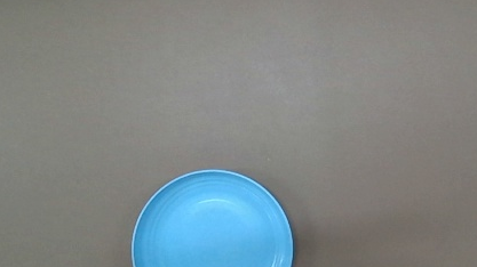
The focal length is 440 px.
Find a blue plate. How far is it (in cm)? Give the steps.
Pixel: (213, 241)
Edge pixels: (132, 249), (292, 249)
Apparent size = 292 - 132 = 160 px
Physical size: about 19.8 cm
Distance = focal length * physical size / apparent size = 440 * 19.8 / 160 = 54.5 cm
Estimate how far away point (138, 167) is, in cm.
56.7
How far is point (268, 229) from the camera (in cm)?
56.4
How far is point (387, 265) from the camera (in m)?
0.573
